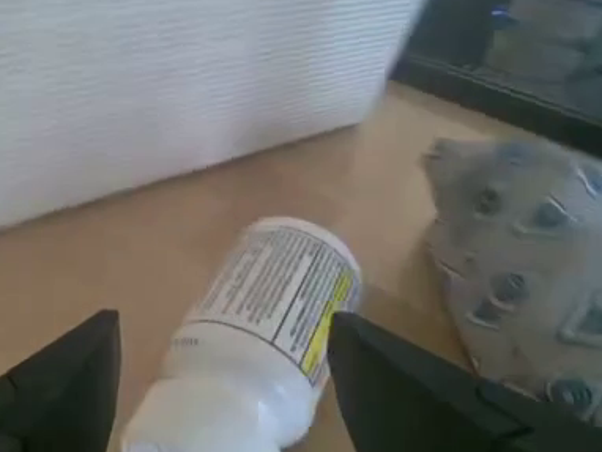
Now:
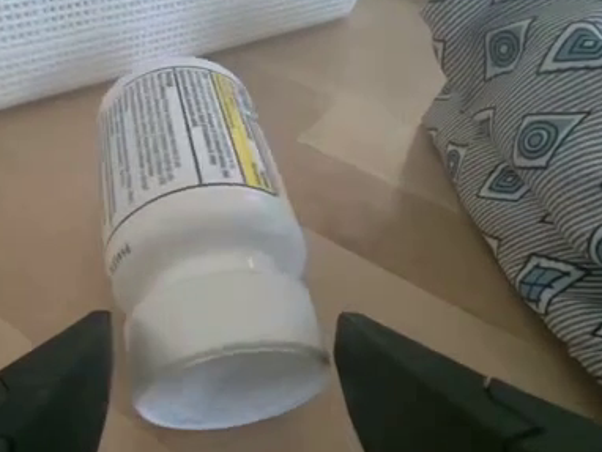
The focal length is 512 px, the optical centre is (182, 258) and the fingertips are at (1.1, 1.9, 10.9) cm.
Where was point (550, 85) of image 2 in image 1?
[522, 245]
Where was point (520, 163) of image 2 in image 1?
[496, 303]
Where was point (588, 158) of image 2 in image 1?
[547, 312]
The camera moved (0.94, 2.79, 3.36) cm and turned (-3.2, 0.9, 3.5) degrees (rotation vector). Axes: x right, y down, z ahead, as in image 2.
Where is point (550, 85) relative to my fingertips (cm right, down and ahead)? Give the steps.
Same point in image 1: (522, 245)
Lens distortion: small
Corrected for the turn = (522, 245) rotated by (3.2, -0.9, -3.5) degrees = (510, 196)
Disparity in y = 196 - 85 = 111 px
Pixels from centre = 196 - 258 = -62 px
Depth = (focal length · move down - pixels from centre · move ahead) / disparity = (512 · 2.79 - (-62) · 3.36) / 111 = (1428.48 - (-208.32)) / 111 = 1636.8 / 111 = 14.7 cm
Right of the camera ≈ 10.7 cm
Down from the camera ≈ -5.1 cm
Offset = (right, down, depth) - fingertips = (10.7, -5.1, 14.7) - (1.1, 1.9, 10.9) = (9.6, -7.0, 3.8) cm
Between the fingers? no
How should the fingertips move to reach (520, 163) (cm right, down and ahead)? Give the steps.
Same point in image 1: (496, 303)
Lens distortion: small
Corrected for the turn = (496, 303) rotated by (3.2, -0.9, -3.5) degrees = (486, 255)
Disparity in y = 255 - 163 = 92 px
Pixels from centre = 255 - 258 = -3 px
Depth = (focal length · move down - pixels from centre · move ahead) / disparity = (512 · 2.79 - (-3) · 3.36) / 92 = (1428.48 - (-10.08)) / 92 = 1438.56 / 92 = 15.6 cm
Right of the camera ≈ 10.4 cm
Down from the camera ≈ -3.0 cm
Offset = (right, down, depth) - fingertips = (10.4, -3.0, 15.6) - (1.1, 1.9, 10.9) = (9.3, -4.9, 4.7) cm
Between the fingers? no
